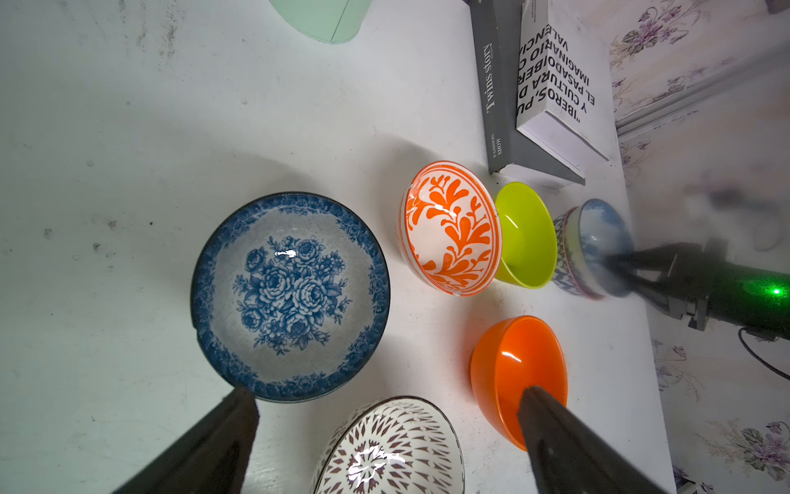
The real width of the glossy blue-floral bowl at (289, 297) is roughly 0.118 meters.
